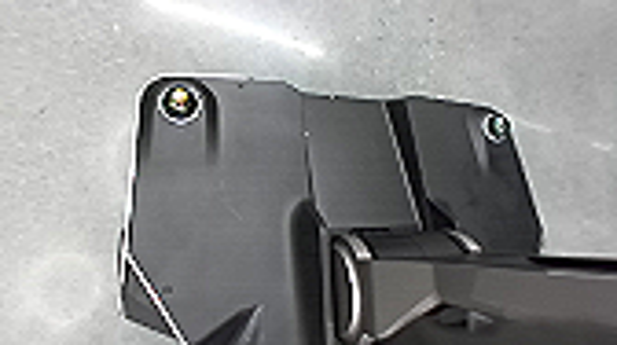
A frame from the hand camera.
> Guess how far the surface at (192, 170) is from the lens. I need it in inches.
16.8 inches
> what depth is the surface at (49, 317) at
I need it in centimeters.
62.9 centimeters
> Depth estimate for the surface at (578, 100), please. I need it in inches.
45.3 inches
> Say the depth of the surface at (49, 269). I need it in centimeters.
64.1 centimeters
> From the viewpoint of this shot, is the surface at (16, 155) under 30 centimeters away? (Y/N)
N
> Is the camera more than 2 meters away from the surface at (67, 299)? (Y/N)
N
